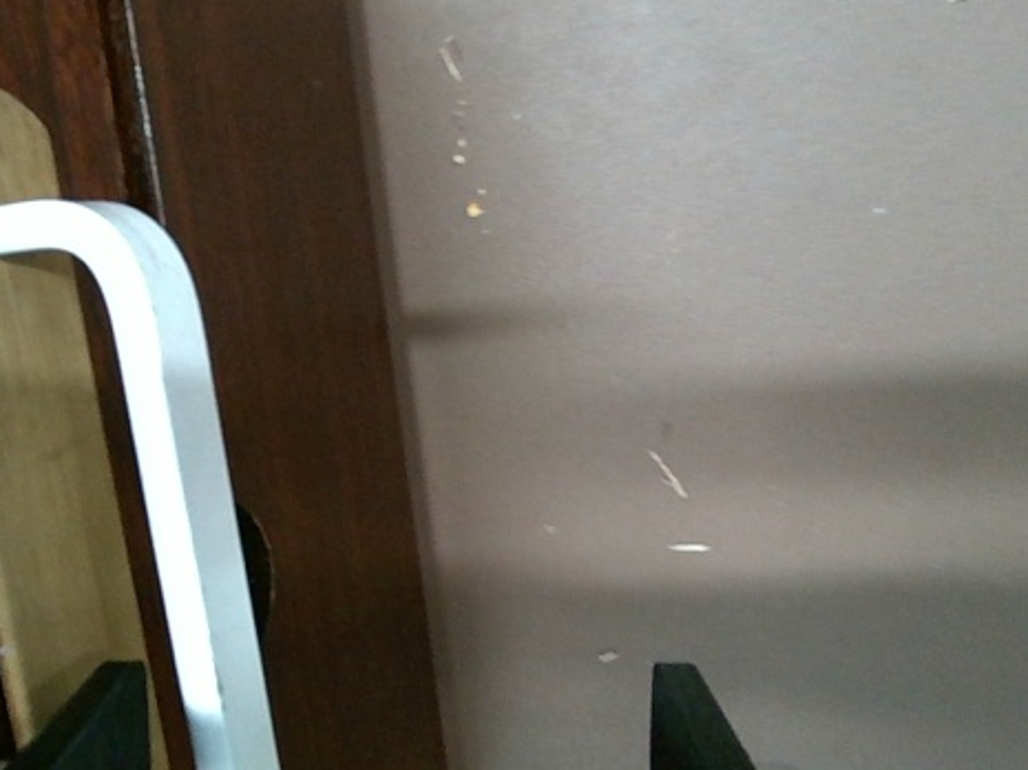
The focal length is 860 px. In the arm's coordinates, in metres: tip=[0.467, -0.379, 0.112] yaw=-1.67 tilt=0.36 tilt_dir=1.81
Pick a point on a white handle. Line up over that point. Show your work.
White handle: pixel (135, 266)
Going straight down, the gripper lands at: (551, 476)
Gap right in the image ≈ -0.022 m
Gap up in the image ≈ 0.083 m
Image right, in the arm's axes = (cos(yaw), sin(yaw)) = (cos(-1.67), sin(-1.67)) = (-0.099, -0.995)
Image up, in the arm's axes = (-sin(yaw), cos(yaw)) = (0.995, -0.099)
Move = gap right * image right + gap up * image up = -0.022 * (-0.099, -0.995) + 0.083 * (0.995, -0.099) = (0.085, 0.014) m
Goal = tip + move = (0.467, -0.379) + (0.085, 0.014) = (0.552, -0.365) m
Distance to move = sqrt(0.085^2 + 0.014^2) = 0.086 m
Lined up before the move (within 0.02 m)? 0.086 >= 0.02, so no
